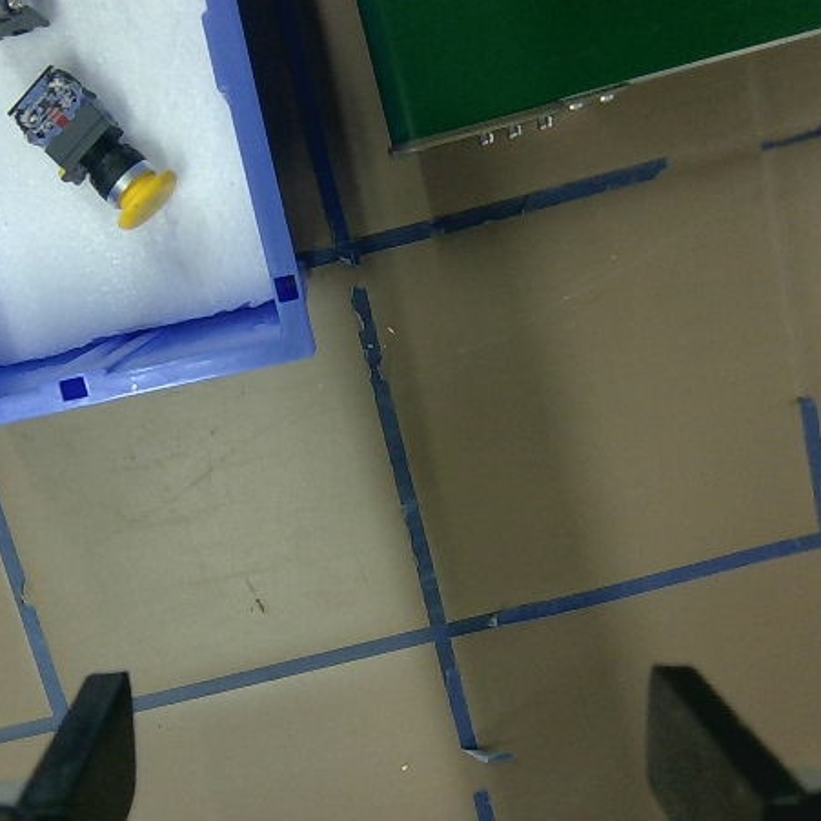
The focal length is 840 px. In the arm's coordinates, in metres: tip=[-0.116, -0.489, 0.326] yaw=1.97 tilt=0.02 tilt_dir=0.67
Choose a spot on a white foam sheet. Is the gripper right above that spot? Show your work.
White foam sheet: at (51, 273)
Going straight down, the gripper lands at: (340, 409)
Error right in the image ≈ -0.152 m
Error up in the image ≈ 0.082 m
Image right, in the arm's axes = (cos(yaw), sin(yaw)) = (cos(1.97), sin(1.97)) = (-0.389, 0.921)
Image up, in the arm's axes = (-sin(yaw), cos(yaw)) = (-0.921, -0.389)
Move = error right × image right + error up × image up = -0.152 × (-0.389, 0.921) + 0.082 × (-0.921, -0.389) = (-0.016, -0.172) m
Target = tip + move = (-0.116, -0.489) + (-0.016, -0.172) = (-0.132, -0.661) m
Distance to move = √((-0.016)² + (-0.172)²) = 0.173 m
Lined up (within 0.02 m)? 0.173 ≥ 0.02, so no
